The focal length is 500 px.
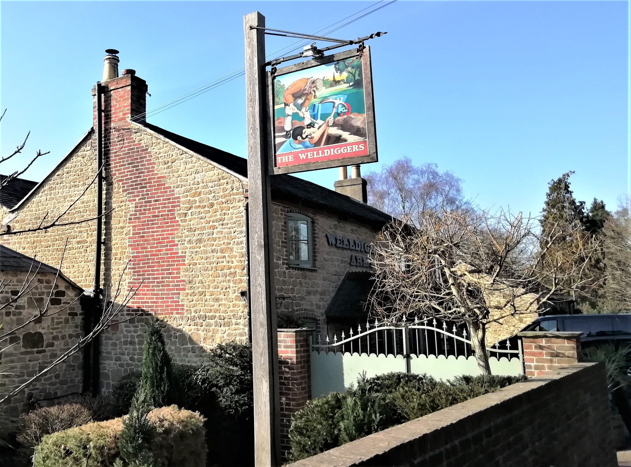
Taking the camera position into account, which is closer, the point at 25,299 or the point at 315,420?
the point at 315,420

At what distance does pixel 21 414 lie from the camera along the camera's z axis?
382 inches

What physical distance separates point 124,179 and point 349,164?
868 centimetres

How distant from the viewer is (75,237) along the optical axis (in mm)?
12422

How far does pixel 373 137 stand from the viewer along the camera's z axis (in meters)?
4.77

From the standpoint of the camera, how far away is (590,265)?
19734 mm

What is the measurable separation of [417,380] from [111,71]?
1090cm

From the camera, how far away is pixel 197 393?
9.36 meters

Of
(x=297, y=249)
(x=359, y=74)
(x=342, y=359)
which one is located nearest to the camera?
(x=359, y=74)

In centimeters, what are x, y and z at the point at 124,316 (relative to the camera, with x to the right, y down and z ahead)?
(-437, 189, 1153)

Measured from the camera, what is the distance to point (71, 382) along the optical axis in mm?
11242

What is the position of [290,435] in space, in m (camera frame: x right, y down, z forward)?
(-0.28, 2.28, 5.70)

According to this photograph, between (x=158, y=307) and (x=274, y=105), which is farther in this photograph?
(x=158, y=307)

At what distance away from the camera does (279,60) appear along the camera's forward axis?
5258mm

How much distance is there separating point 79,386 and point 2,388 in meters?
7.03

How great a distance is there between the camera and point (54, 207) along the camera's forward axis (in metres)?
12.7

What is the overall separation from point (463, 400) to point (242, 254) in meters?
5.86

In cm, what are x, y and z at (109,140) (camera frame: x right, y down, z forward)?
(-506, -227, 1234)

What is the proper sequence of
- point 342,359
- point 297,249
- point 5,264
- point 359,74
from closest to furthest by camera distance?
point 359,74
point 342,359
point 5,264
point 297,249

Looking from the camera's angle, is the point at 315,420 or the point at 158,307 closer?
the point at 315,420

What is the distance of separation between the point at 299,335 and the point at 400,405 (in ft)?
9.13

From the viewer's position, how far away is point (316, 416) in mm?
5570

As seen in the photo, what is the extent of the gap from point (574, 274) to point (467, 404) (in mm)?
2762
